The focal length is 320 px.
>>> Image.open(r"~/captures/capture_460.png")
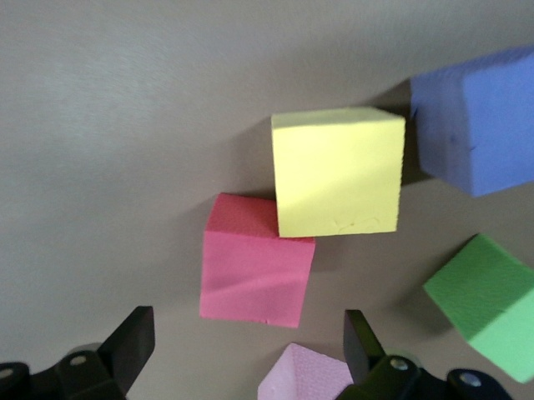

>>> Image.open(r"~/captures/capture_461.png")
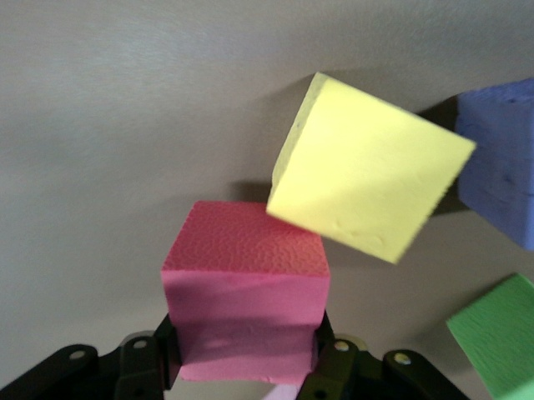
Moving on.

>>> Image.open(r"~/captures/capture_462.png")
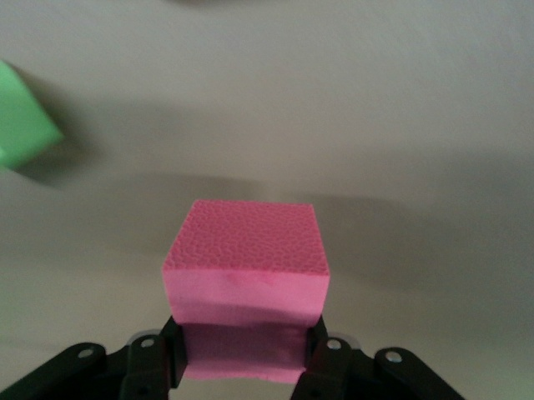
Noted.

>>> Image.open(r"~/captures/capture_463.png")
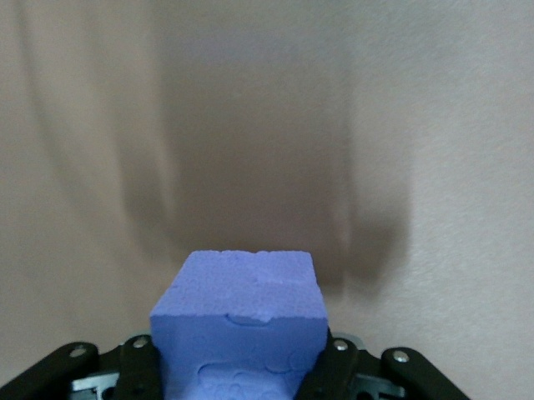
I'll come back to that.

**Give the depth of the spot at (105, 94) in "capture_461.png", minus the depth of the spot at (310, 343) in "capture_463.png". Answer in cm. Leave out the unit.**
8

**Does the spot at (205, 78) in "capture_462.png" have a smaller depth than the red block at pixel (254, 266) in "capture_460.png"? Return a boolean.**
false

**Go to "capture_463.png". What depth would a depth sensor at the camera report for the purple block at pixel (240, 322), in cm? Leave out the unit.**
10

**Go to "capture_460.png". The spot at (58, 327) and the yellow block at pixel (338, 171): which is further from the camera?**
spot at (58, 327)

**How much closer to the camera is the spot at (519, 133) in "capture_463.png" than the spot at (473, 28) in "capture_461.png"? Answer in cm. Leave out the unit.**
3

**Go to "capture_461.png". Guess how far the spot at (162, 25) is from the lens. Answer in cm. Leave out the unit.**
16

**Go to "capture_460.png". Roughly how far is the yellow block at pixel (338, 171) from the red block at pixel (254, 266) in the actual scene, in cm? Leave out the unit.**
7

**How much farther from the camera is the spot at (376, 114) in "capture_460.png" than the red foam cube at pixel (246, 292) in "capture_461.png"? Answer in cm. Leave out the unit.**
5

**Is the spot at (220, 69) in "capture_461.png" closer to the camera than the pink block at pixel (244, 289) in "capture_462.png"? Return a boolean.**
false

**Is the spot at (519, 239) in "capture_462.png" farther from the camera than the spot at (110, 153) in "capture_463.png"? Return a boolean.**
true

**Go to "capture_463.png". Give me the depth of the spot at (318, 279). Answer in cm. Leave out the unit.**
16

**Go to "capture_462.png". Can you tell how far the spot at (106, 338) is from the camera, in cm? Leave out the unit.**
33

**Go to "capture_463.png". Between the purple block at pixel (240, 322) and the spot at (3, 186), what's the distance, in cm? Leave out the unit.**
19

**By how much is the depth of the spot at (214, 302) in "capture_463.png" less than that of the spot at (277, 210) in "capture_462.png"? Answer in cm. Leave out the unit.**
6

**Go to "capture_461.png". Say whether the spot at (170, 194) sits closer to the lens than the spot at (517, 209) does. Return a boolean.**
false

